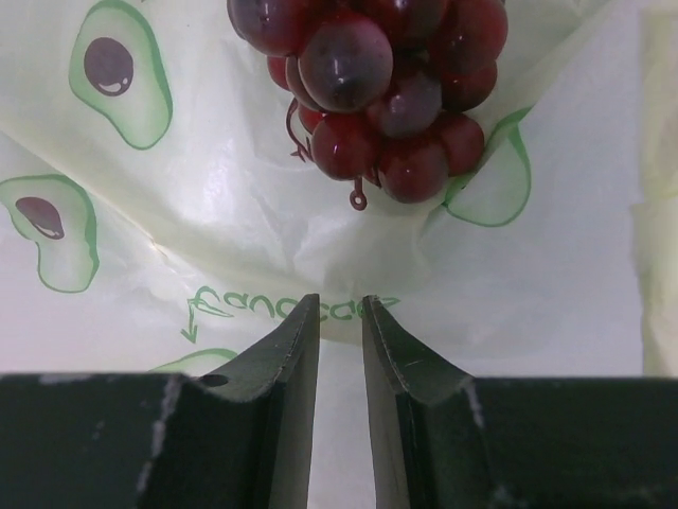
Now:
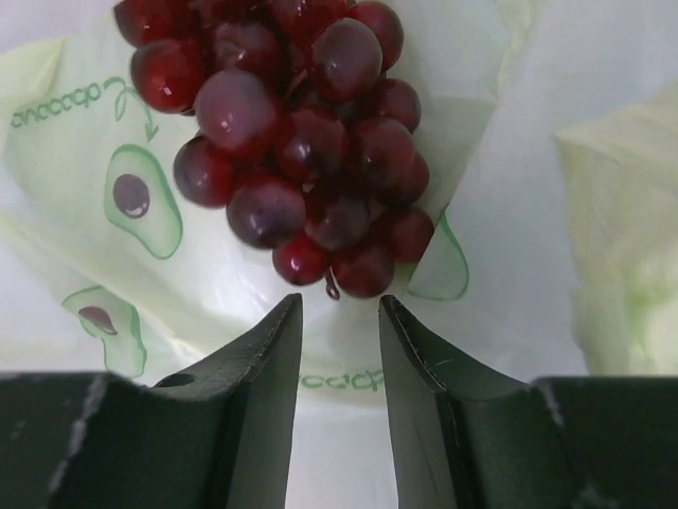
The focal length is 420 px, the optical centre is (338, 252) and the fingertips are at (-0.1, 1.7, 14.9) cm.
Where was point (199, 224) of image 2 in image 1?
[196, 111]
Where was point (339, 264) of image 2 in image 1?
[390, 158]
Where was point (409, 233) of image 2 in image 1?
[461, 144]
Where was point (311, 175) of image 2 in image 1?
[409, 30]
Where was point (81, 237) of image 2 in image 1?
[32, 107]
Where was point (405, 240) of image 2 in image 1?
[456, 150]
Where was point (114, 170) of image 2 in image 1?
[90, 29]
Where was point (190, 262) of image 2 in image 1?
[177, 156]
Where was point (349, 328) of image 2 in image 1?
[370, 246]
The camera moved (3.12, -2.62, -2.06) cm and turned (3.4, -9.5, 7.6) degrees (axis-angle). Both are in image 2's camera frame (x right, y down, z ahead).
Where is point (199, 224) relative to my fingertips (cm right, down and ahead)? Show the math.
Match in image 1: (196, 111)
Lens distortion: small
Corrected for the turn = (196, 111) rotated by (-3.4, 9.5, -7.6) degrees = (257, 158)
Parallax in y = 158 - 224 = -66 px
Pixels from centre = 158 - 252 = -94 px
Depth = (focal length * move down - pixels from centre * move ahead) / parallax = (420 * (-2.62) - (-94) * (-2.06)) / (-66) = (-1100.4 - 193.64) / (-66) = -1294.04 / (-66) = 19.6 cm
Right of the camera = (x - centre x) * depth / focal length = (199 - 338) * 19.6 / 420 = -6.5 cm
Down from the camera = (y - centre y) * depth / focal length = (224 - 252) * 19.6 / 420 = -1.3 cm
From the fingertips = (right, down, depth) - fingertips = (-6.5, -1.3, 19.6) - (-0.1, 1.7, 14.9) = (-6.4, -3.0, 4.7) cm
Between the fingers? no
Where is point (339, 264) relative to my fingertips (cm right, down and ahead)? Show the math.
Match in image 1: (390, 158)
Lens distortion: small
Corrected for the turn = (390, 158) rotated by (-3.4, 9.5, -7.6) degrees = (450, 170)
Parallax in x = 450 - 339 = 111 px
Pixels from centre = 450 - 338 = 112 px
Depth = (focal length * move right - pixels from centre * move ahead) / parallax = (420 * 3.12 - 112 * (-2.06)) / 111 = (1310.4 - (-230.72)) / 111 = 1541.12 / 111 = 13.9 cm
Right of the camera = (x - centre x) * depth / focal length = (339 - 338) * 13.9 / 420 = 0.0 cm
Down from the camera = (y - centre y) * depth / focal length = (264 - 252) * 13.9 / 420 = 0.4 cm
From the fingertips = (right, down, depth) - fingertips = (0.0, 0.4, 13.9) - (-0.1, 1.7, 14.9) = (0.1, -1.3, -1.0) cm
Between the fingers? maybe
